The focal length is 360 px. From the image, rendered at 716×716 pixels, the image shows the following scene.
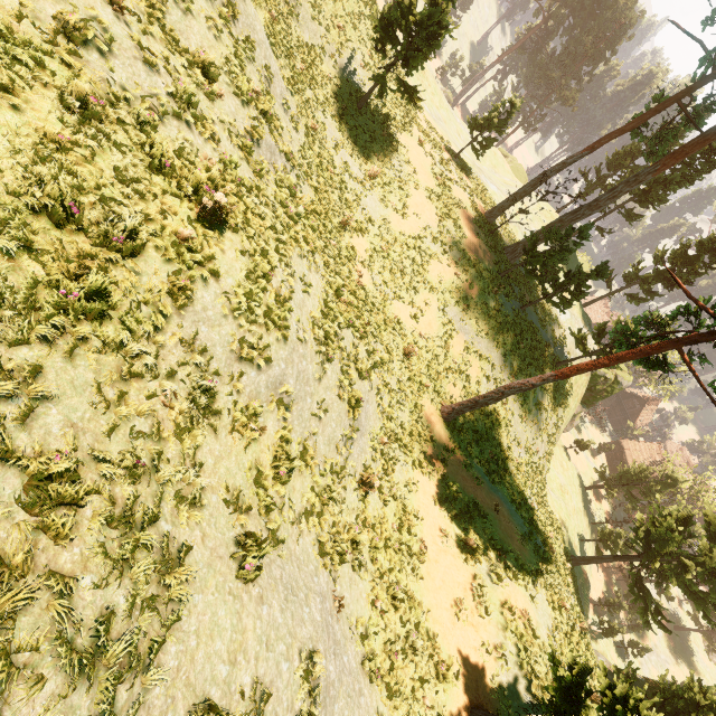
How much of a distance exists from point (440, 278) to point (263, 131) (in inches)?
560

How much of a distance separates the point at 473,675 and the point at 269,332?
12.0m

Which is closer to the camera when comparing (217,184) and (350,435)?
(217,184)

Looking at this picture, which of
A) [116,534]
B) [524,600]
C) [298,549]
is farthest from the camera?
[524,600]

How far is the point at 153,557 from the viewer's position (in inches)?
159

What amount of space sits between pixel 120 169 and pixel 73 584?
235 inches

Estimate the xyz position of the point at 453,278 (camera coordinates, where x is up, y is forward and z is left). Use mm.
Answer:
(5136, 22984, -6141)

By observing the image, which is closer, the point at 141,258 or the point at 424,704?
the point at 141,258

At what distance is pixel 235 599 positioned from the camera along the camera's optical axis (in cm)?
493

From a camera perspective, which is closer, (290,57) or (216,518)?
(216,518)

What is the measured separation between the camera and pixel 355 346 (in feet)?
42.8

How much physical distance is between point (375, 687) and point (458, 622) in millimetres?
4469

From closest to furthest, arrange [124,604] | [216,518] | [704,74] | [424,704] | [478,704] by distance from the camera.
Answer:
[124,604], [216,518], [424,704], [478,704], [704,74]

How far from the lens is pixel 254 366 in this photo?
7488mm

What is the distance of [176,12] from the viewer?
8578 mm

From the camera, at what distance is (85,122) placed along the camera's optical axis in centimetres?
568

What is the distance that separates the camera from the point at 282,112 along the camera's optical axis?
1415 cm

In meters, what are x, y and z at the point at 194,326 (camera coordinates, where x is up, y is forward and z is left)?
(0.56, 6.25, 2.86)

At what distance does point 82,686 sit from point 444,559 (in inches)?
507

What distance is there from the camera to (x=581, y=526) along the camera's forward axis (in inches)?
1738

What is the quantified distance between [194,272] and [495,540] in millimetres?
15700

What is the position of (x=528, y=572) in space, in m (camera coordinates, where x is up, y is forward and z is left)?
(-8.85, 14.78, -7.04)

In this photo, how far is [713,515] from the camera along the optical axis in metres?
26.2
